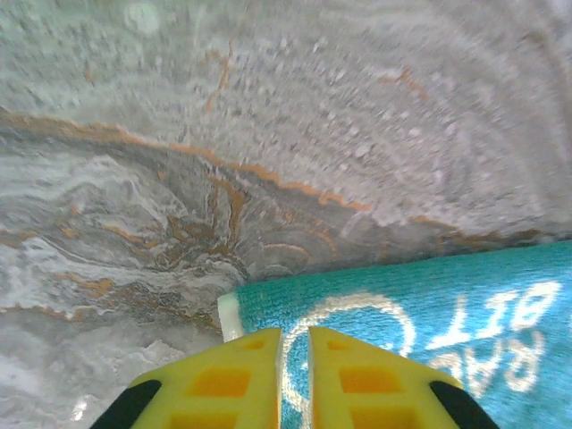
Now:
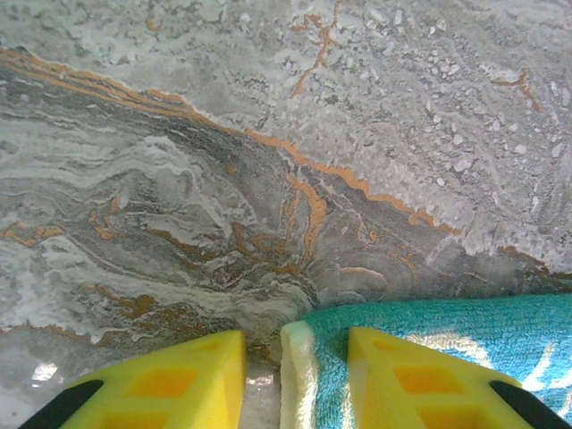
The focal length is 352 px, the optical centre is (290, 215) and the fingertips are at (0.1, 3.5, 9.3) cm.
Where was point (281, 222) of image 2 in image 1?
[208, 212]
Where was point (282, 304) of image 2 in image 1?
[218, 278]
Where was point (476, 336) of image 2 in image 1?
[388, 293]
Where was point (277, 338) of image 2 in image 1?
[217, 307]
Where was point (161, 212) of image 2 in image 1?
[110, 212]
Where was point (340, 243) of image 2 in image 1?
[261, 225]
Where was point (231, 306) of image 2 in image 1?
[174, 282]
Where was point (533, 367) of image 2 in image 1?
[450, 319]
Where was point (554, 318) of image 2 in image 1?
[460, 272]
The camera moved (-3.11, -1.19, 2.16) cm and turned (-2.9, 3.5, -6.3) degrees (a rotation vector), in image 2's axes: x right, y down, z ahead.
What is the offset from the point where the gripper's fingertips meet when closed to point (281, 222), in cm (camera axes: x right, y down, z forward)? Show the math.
Same point in image 1: (208, 212)
Lens distortion: small
Without the rotation = (208, 212) rotated by (2.9, -3.5, 6.3) degrees = (187, 184)
Disparity in x = 187 − 281 = -94 px
Pixels from centre = 187 − 290 = -103 px
Depth = (focal length × move right − pixels from centre × move ahead) ÷ disparity = (352 × (-3.11) − (-103) × 2.16) ÷ (-94) = (-1094.72 − (-222.48)) ÷ (-94) = -872.24 ÷ (-94) = 9.3 cm
Right of the camera = (x − centre x) × depth ÷ focal length = (281 − 290) × 9.3 ÷ 352 = -0.2 cm
Down from the camera = (y − centre y) × depth ÷ focal length = (222 − 215) × 9.3 ÷ 352 = 0.2 cm
Offset = (right, down, depth) − fingertips = (-0.2, 0.2, 9.3) − (0.1, 3.5, 9.3) = (-0.3, -3.3, 0.0) cm
Between the fingers? no
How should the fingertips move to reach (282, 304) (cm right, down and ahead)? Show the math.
Same point in image 1: (218, 278)
Lens distortion: small
Without the rotation = (218, 278) rotated by (2.9, -3.5, 6.3) degrees = (190, 251)
Disparity in x = 190 − 282 = -92 px
Pixels from centre = 190 − 290 = -100 px
Depth = (focal length × move right − pixels from centre × move ahead) ÷ disparity = (352 × (-3.11) − (-100) × 2.16) ÷ (-92) = (-1094.72 − (-216)) ÷ (-92) = -878.72 ÷ (-92) = 9.6 cm
Right of the camera = (x − centre x) × depth ÷ focal length = (282 − 290) × 9.6 ÷ 352 = -0.2 cm
Down from the camera = (y − centre y) × depth ÷ focal length = (304 − 215) × 9.6 ÷ 352 = 2.4 cm
Offset = (right, down, depth) − fingertips = (-0.2, 2.4, 9.6) − (0.1, 3.5, 9.3) = (-0.3, -1.1, 0.3) cm
Between the fingers? maybe
